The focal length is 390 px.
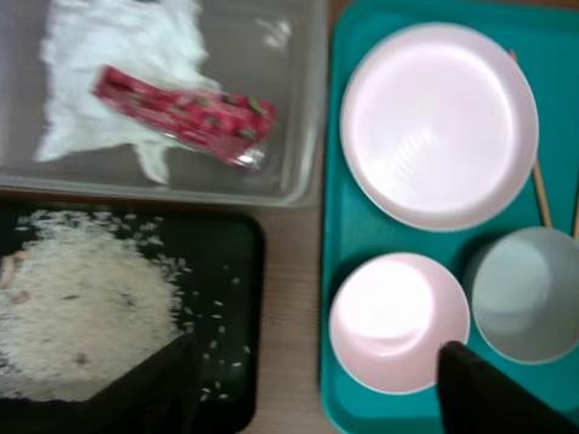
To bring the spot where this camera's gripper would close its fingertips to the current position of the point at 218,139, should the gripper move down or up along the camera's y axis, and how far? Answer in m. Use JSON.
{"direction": "up", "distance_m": 0.097}

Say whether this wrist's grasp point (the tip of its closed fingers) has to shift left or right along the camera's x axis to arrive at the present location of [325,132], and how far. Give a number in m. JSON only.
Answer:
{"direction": "right", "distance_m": 0.026}

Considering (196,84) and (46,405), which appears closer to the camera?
(196,84)

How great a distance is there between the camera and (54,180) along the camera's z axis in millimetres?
338

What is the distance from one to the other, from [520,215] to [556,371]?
16.7 centimetres

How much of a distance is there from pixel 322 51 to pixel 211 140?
4.50 inches

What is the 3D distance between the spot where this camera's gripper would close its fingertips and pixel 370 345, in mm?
284

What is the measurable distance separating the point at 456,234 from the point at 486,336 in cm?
9.8

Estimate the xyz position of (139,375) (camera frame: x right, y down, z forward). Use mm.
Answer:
(-27, 29, 73)

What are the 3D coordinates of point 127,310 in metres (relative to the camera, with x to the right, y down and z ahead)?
(-0.142, 0.082, 0.356)

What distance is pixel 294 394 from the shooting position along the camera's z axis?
1.206ft

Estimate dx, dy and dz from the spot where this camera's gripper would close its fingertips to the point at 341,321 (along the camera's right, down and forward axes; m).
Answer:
(0.041, 0.060, 0.256)

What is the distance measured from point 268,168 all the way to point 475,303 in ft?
0.77

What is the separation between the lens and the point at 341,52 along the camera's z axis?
355 mm

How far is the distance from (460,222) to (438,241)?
0.091ft

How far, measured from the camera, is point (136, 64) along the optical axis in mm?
319

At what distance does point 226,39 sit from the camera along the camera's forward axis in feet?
1.16

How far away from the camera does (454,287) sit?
34.3cm

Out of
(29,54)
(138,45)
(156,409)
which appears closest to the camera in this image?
(156,409)

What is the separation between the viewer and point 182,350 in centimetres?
8.8

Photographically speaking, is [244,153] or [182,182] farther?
[182,182]

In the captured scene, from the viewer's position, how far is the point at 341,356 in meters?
0.34

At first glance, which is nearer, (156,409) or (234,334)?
(156,409)

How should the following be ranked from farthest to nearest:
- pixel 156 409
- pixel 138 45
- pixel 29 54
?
pixel 29 54, pixel 138 45, pixel 156 409

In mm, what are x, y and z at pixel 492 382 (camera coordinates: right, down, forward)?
(37, 30, 68)

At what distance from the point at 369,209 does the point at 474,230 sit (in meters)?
0.11

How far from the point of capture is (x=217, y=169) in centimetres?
35.5
